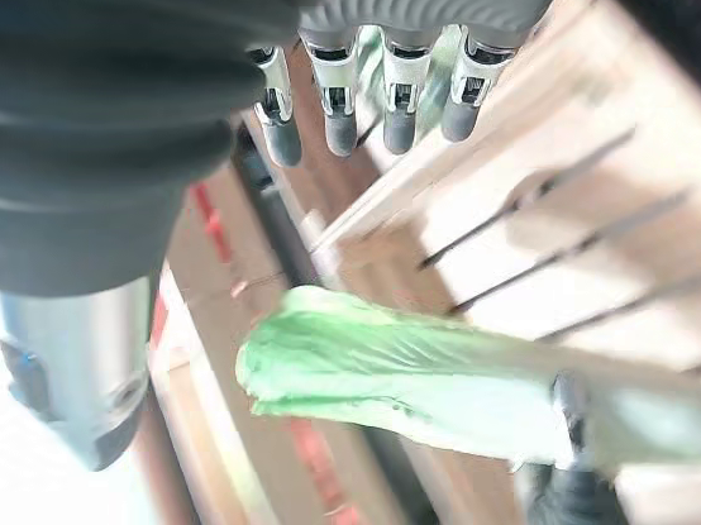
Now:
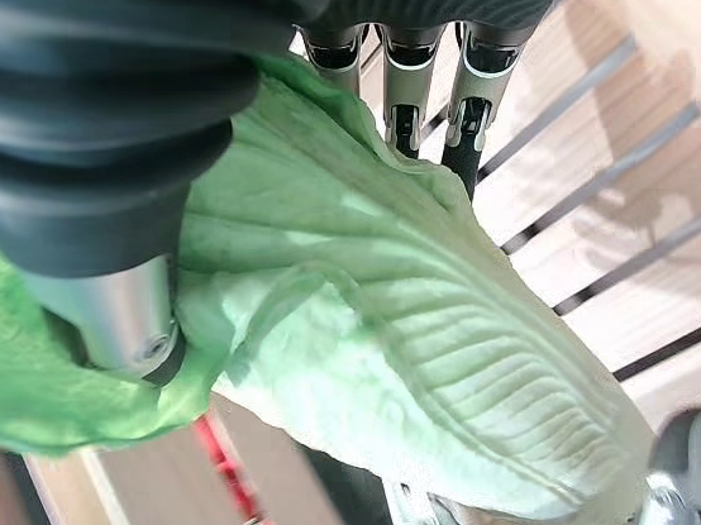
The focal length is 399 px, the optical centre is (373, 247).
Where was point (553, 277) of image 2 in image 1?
[583, 341]
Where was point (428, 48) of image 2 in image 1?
on the gripper
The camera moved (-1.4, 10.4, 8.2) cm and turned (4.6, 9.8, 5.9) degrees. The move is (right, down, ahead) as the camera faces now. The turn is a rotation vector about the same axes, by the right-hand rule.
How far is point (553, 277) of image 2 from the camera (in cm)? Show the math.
Same point in image 1: (583, 341)
Lens distortion: small
With the camera's turn undone = (583, 341) rotated by (-4.6, -9.8, -5.9) degrees = (515, 350)
Shift in y = 350 - 277 = 73 px
Pixels from centre = 350 - 247 = 103 px
Depth = (focal length · move down - pixels from centre · move ahead) / shift = (399 · 10.4 - 103 · 8.2) / 73 = (4149.6 - 844.6) / 73 = 3305 / 73 = 45.3 cm
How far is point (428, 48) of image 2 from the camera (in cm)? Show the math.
Same point in image 1: it moves with the camera, so can't triangulate
Estimated depth ≈ 13.1 cm
